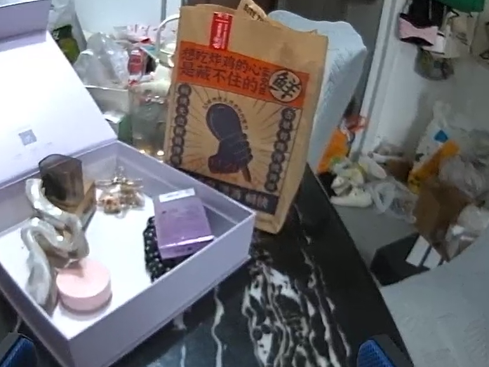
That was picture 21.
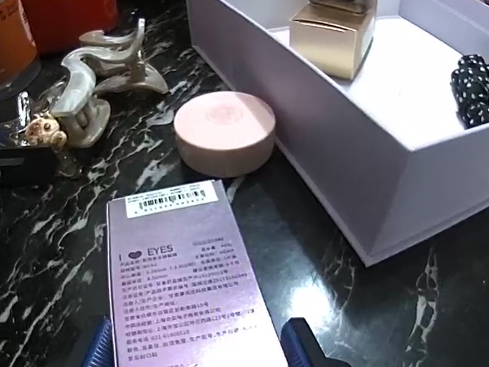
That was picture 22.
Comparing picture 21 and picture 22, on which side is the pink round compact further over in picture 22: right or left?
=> right
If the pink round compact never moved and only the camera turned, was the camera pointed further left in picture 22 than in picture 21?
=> yes
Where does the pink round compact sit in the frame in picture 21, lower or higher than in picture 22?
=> lower
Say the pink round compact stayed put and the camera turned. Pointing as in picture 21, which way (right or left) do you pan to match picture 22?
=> left
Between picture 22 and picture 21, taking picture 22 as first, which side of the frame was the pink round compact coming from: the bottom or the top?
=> the top
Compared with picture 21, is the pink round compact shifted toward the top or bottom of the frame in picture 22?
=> top
